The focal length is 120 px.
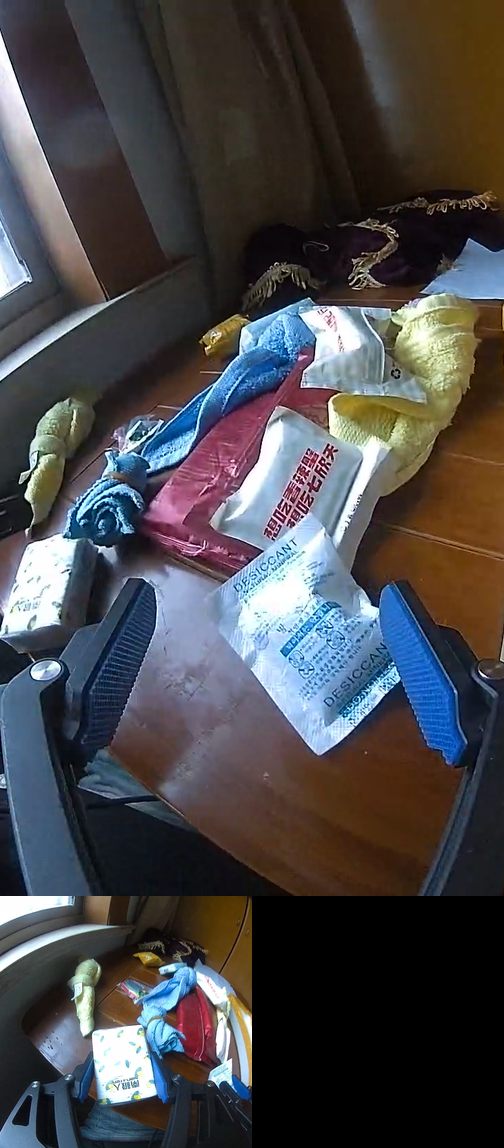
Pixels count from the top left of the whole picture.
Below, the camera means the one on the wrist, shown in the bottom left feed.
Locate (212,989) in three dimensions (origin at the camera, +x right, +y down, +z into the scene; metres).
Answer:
(0.197, -0.074, 0.212)

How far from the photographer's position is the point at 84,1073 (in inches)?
3.17

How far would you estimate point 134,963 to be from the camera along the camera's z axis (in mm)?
302

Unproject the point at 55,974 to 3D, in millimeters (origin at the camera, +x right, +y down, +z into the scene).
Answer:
(-133, -91, 183)

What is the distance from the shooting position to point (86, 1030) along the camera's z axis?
0.469 ft

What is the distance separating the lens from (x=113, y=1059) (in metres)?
0.100

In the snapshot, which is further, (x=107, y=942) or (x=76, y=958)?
(x=107, y=942)

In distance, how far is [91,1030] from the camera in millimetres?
147

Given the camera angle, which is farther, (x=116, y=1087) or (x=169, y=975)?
(x=169, y=975)

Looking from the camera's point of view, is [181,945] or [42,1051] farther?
[181,945]

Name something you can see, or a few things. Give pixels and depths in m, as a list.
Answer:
- bunched blue cloth (165, 1004): 0.205 m
- round wooden table (108, 1006): 0.187 m
- knotted yellow towel (85, 992): 0.162 m
- shiny red bag (196, 1023): 0.174 m
- tissue pack (122, 1061): 0.100 m

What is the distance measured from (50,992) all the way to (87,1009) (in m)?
0.098

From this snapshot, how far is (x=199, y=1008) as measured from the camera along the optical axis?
0.204m

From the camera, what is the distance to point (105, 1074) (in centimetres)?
9.4

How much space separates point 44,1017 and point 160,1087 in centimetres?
17.6

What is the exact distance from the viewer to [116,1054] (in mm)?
103

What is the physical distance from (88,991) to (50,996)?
0.258 feet

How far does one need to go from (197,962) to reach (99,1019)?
24.13 inches
